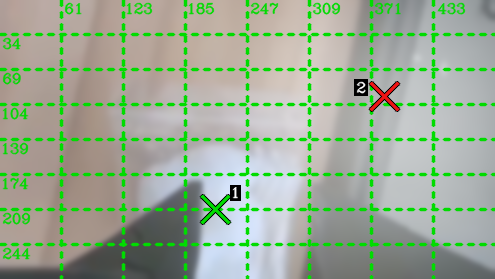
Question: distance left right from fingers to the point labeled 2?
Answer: Right 70 mm

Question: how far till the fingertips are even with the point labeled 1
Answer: 47 mm

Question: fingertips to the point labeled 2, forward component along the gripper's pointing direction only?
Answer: 89 mm

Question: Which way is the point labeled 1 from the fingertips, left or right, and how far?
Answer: Left 17 mm

